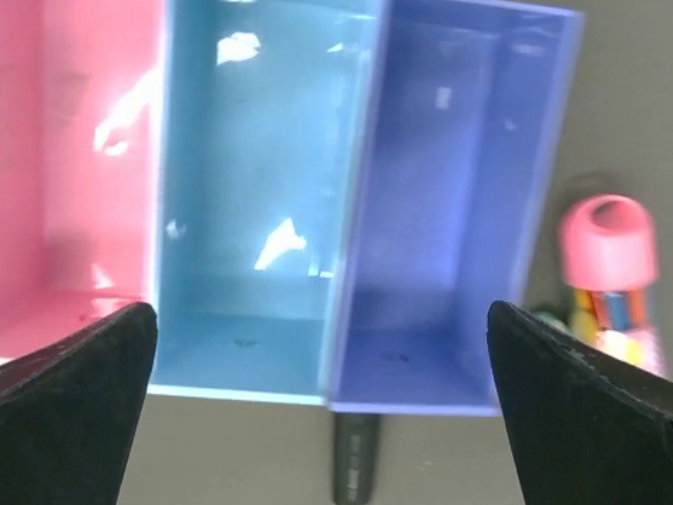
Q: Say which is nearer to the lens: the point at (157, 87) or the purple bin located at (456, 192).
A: point at (157, 87)
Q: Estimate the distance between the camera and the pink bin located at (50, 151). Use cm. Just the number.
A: 26.9
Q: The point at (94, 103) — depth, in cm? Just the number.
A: 26.4
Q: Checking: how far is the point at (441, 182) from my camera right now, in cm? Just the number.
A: 28.5
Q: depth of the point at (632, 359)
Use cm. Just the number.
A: 28.1
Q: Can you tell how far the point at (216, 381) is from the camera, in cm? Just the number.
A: 23.5
